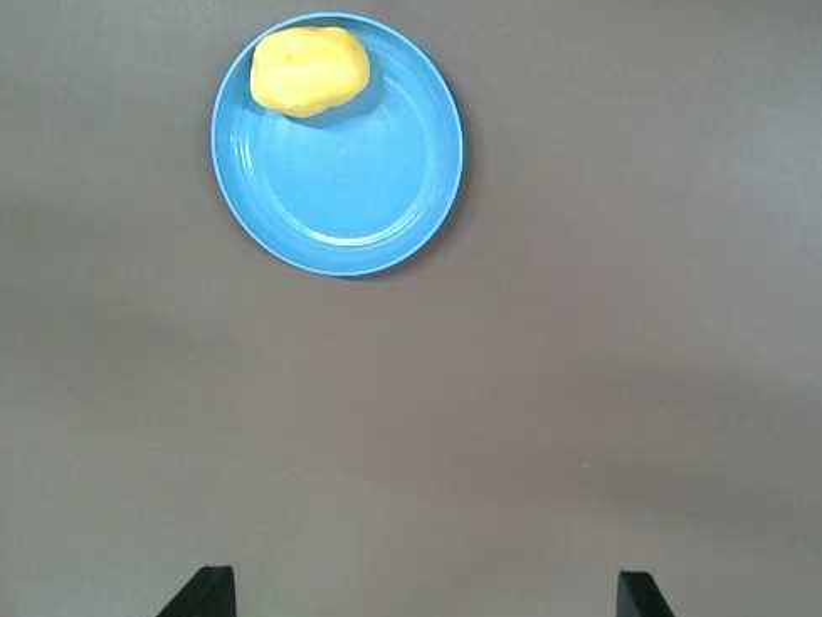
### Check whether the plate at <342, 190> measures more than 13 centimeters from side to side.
yes

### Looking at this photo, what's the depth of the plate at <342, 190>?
54 centimeters

